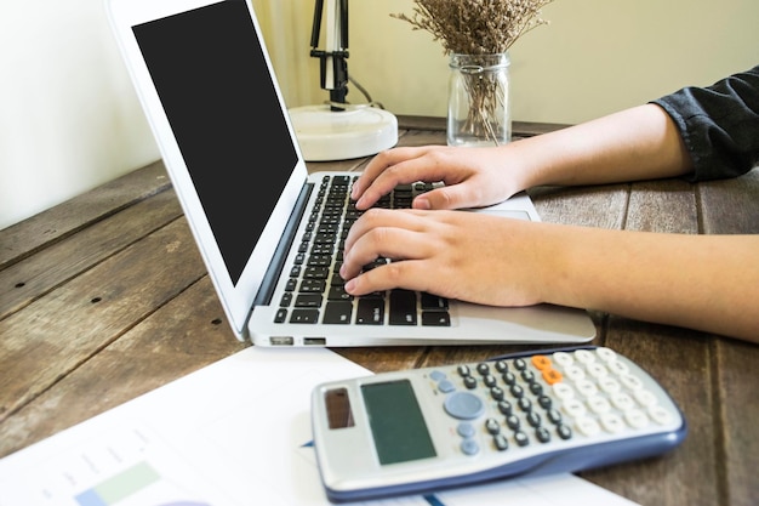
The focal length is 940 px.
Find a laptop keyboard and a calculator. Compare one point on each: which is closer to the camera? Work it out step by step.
Laptop keyboard: at (326, 261), depth ≈ 62.2 cm
Calculator: at (486, 422), depth ≈ 47.3 cm
Depths: 47.3 < 62.2
Answer: calculator
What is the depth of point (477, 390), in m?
0.492
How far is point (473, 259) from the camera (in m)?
0.572
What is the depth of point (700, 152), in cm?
76.3
